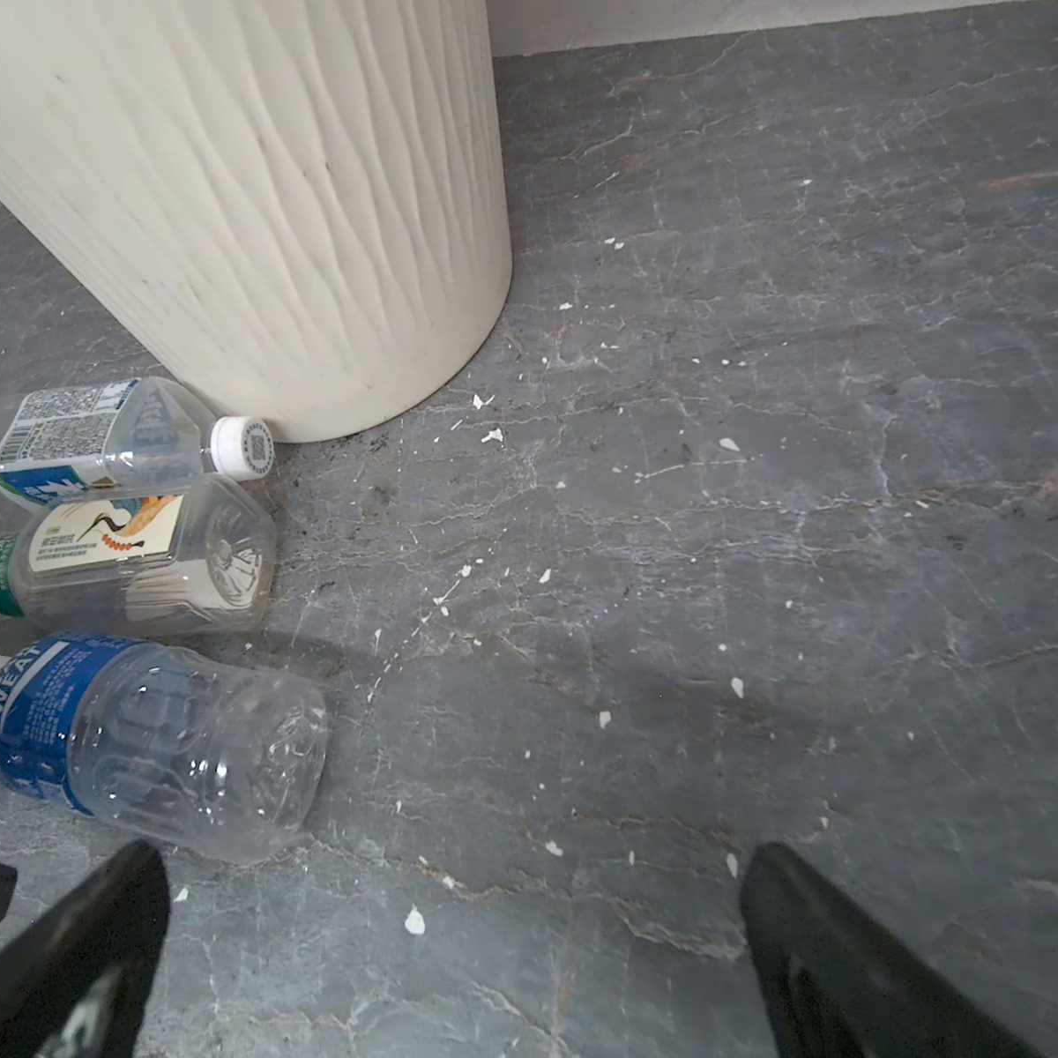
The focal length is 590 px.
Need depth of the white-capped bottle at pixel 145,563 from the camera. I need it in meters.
0.245 m
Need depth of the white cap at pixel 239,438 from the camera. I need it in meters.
0.286 m
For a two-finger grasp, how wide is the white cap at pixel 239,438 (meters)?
0.031 m
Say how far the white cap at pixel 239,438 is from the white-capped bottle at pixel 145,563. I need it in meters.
0.072 m
